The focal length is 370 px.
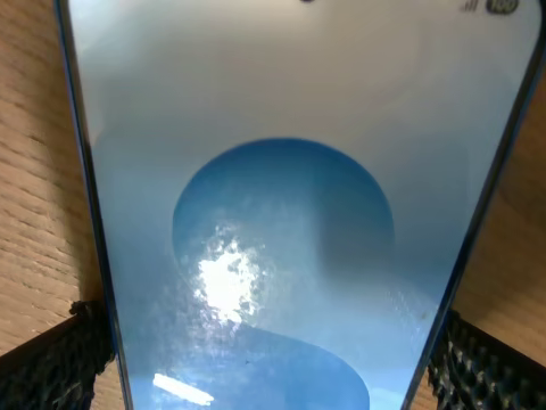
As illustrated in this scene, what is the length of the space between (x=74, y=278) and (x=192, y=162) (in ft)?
0.151

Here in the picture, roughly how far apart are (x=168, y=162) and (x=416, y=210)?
52mm

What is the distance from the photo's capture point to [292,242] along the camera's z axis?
3.10 inches

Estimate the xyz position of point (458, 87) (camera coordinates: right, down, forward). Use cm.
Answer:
(3.4, -2.1, 6.7)

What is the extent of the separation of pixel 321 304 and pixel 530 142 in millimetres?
56

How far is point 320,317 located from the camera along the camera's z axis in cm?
8.8

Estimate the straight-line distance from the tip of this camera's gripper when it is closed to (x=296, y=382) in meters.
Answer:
0.015

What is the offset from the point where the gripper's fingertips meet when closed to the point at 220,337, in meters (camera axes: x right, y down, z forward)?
(-0.011, -0.002, -0.006)

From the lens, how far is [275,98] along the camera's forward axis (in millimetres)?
67

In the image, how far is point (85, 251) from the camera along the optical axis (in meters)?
0.086

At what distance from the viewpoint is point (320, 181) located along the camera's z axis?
0.074 metres

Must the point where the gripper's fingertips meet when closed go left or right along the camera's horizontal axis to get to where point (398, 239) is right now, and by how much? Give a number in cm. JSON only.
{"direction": "right", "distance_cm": 2.9}

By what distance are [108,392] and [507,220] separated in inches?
4.57

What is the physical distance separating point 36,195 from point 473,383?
10.5cm

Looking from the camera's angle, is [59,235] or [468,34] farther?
[59,235]

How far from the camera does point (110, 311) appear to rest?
0.295 ft

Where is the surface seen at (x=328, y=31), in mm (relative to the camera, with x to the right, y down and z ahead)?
(9, -29, 62)

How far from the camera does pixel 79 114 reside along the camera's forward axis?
6.9 centimetres

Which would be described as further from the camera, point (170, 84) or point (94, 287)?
point (94, 287)

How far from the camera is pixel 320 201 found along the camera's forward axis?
7.5cm

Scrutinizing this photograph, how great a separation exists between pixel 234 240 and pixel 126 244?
0.078 ft

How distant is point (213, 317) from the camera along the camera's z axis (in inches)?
3.43

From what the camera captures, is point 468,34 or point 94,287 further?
point 94,287

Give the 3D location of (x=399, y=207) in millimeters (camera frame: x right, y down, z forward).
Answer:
(26, 1, 77)
